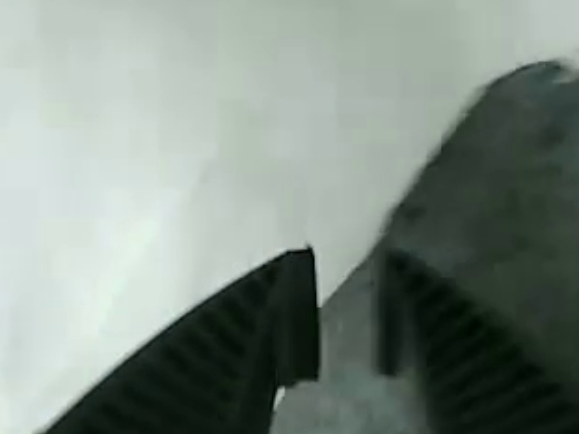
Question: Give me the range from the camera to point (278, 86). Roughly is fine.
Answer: 19 centimeters.

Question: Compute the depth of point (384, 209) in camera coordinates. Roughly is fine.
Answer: 20 centimeters.

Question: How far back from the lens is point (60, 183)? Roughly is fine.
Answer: 20 centimeters.

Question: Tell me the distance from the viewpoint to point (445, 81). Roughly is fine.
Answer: 19 centimeters.

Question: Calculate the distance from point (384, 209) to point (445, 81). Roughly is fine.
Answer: 4 centimeters.

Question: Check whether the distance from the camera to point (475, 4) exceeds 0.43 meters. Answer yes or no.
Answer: No.

